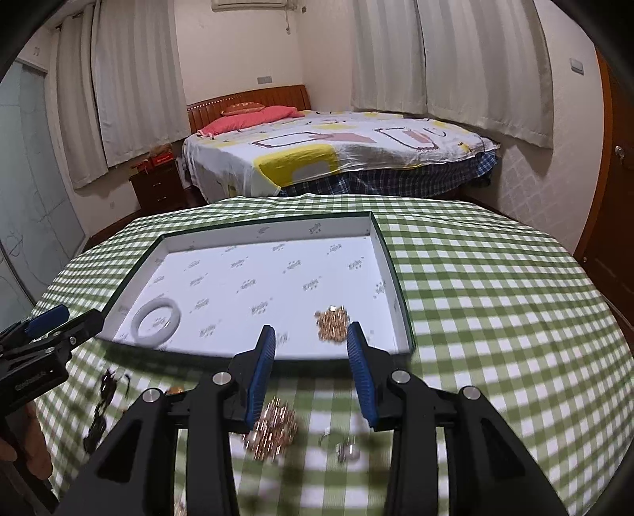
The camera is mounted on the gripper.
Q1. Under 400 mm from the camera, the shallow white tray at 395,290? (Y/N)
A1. Y

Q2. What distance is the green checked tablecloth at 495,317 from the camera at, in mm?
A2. 192 mm

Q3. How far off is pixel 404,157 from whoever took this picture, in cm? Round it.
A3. 70 cm

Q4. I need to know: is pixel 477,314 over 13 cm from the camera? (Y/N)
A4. Y

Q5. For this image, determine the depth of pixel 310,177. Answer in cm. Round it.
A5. 57 cm

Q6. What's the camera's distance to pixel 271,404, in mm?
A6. 155 mm

